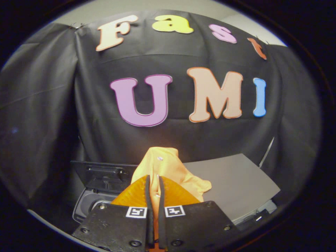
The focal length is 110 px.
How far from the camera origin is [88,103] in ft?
1.701

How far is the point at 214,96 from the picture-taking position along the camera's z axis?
0.524 metres

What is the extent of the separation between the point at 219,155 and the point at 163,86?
578mm

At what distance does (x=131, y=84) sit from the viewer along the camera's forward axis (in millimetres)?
506

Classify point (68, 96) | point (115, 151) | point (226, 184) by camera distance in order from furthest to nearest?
point (115, 151), point (68, 96), point (226, 184)

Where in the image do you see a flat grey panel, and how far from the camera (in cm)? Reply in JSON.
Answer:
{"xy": [237, 185], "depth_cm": 24.4}

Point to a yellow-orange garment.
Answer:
(171, 168)

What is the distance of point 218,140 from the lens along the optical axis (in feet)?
2.069

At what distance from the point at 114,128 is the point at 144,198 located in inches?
23.28

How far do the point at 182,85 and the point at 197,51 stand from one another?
0.238 meters

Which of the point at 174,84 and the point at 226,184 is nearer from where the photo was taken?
the point at 226,184

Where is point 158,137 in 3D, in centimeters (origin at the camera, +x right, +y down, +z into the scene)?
(-5.2, 6.9, 61.9)

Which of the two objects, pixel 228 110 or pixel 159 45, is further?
pixel 228 110

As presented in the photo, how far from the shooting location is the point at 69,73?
378 mm

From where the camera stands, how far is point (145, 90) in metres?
0.520

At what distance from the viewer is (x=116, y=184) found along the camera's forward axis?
1.301 feet

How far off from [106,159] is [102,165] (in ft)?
1.086

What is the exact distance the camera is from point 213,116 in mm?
572

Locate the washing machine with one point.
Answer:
[92,204]

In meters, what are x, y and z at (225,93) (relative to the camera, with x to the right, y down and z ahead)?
(0.300, -0.191, 0.523)
